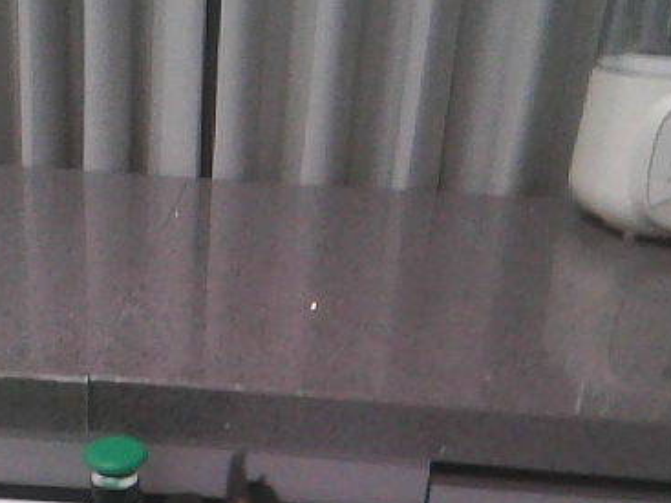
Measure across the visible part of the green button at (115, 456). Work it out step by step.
True span: about 3.5 cm
Endpoints: (86, 456), (147, 456)
Span in pixels = 147 - 86 = 61 px
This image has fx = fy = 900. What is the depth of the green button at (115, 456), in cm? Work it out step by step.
Distance from the camera = focal length * true span / span in pixels = 900 * 3.5 / 61 = 51.6 cm
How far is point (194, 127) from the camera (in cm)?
115.1
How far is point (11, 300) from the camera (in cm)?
70.7
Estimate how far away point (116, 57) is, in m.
1.14
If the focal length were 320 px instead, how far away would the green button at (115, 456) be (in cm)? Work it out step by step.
Distance from the camera = focal length * true span / span in pixels = 320 * 3.5 / 61 = 18.4 cm
